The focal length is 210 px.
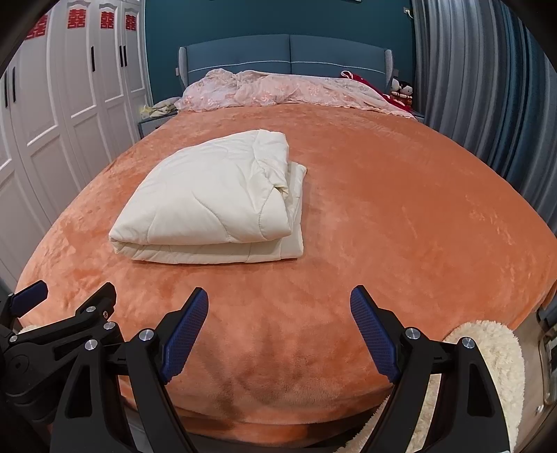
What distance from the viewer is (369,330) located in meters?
0.092

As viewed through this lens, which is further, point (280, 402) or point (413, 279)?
point (413, 279)

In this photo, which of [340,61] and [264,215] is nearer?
[264,215]

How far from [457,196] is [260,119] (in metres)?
0.830

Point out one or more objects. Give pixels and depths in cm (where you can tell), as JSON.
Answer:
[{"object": "blue headboard", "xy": [288, 52], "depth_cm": 133.4}, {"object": "pink floral blanket", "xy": [285, 91], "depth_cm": 120.0}, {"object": "fluffy cream rug", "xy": [487, 348]}]

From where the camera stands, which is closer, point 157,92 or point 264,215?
point 264,215

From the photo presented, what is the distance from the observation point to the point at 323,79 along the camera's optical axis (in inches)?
49.67

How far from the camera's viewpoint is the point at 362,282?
24.8 cm

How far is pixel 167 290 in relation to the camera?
23.8 centimetres

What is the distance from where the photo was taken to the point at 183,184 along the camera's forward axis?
0.794 ft

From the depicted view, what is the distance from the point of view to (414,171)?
1.604ft

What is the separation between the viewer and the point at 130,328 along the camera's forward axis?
0.194 meters

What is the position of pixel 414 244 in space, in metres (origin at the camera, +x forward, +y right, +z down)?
(0.290, 0.210, 0.016)

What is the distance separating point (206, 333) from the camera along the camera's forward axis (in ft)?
0.666

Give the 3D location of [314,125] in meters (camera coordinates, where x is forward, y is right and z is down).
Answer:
(0.777, 0.139, -0.435)

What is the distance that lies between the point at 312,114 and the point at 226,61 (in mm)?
1083

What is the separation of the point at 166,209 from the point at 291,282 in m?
0.170

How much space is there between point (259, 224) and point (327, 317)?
4.83 inches
